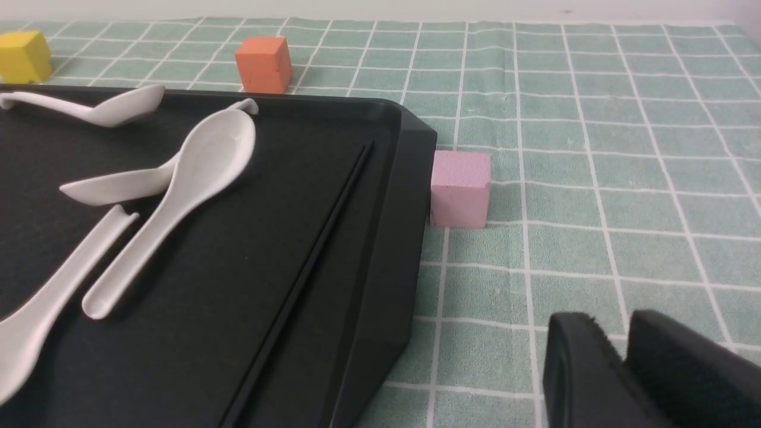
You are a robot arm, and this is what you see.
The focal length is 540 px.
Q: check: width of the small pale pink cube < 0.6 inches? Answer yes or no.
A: no
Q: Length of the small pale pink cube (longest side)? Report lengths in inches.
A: 1.8
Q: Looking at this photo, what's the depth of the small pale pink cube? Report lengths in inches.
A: 12.4
